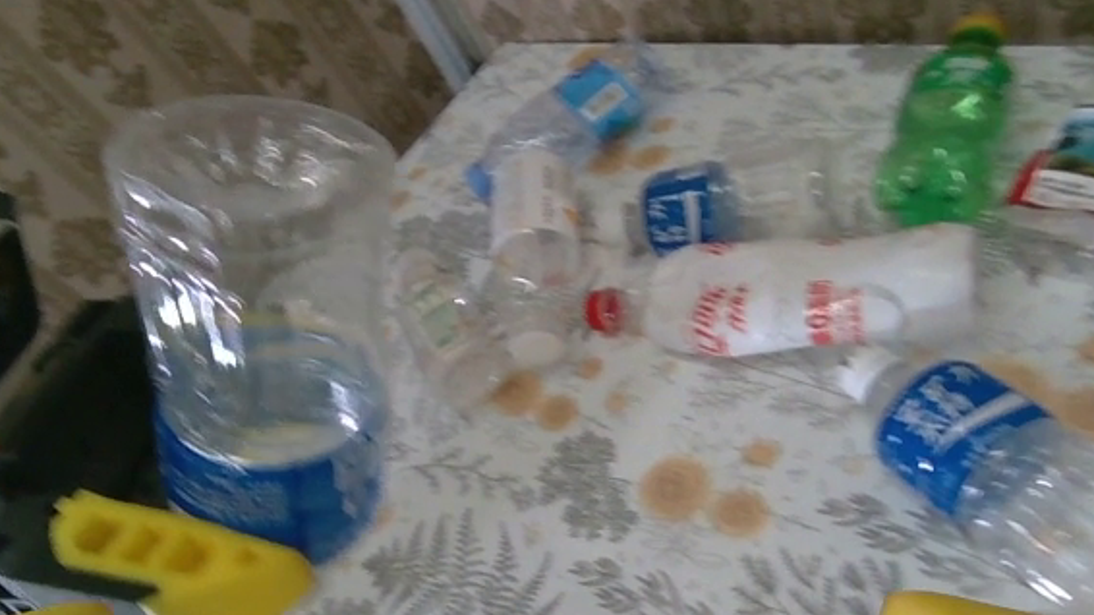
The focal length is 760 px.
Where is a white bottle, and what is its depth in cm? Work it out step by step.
Pixel: (752, 298)
Opposite edges: (586, 311), (973, 279)
Apparent size = √((973 - 586)² + (311 - 279)²) = 388 px
Physical size ≈ 23.1 cm
Depth = focal length · physical size / apparent size = 760 · 23.1 / 388 = 45.2 cm
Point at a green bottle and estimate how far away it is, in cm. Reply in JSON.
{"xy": [934, 178], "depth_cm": 42.7}
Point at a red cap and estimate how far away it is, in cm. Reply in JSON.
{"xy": [604, 308], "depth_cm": 52.4}
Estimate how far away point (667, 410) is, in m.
0.478
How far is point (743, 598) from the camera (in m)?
0.388
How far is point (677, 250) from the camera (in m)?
0.507
